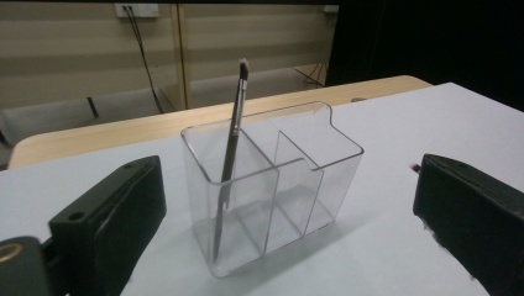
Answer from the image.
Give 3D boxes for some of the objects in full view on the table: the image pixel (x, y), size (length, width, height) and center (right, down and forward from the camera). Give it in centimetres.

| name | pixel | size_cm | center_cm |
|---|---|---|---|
| clear plastic organizer | [293, 169] | [13.0, 6.4, 10.0] | [0.8, 3.0, 21.9] |

